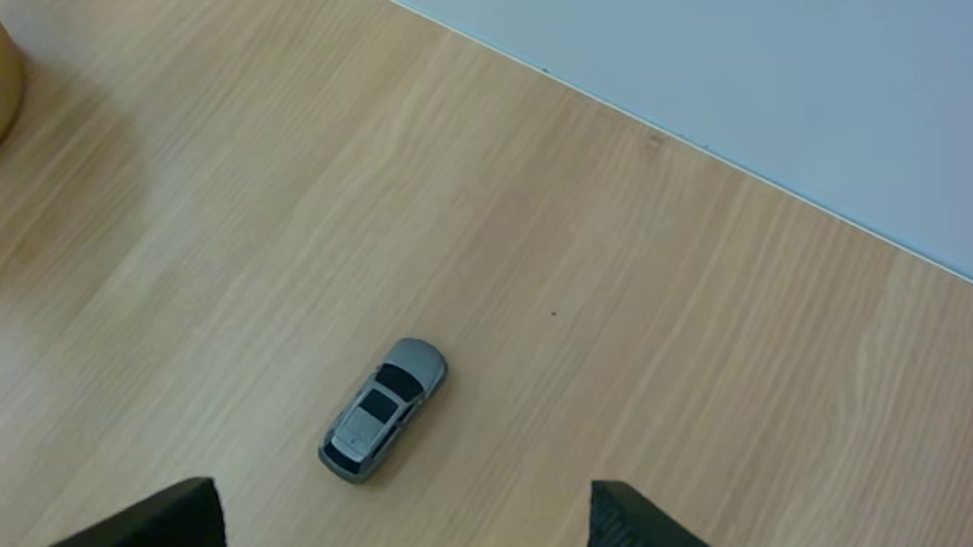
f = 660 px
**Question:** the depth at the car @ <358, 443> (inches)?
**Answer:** Approximately 10.6 in.

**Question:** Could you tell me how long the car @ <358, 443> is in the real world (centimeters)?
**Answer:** Roughly 6.8 cm.

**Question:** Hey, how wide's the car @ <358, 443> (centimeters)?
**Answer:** Approximately 2.4 cm.

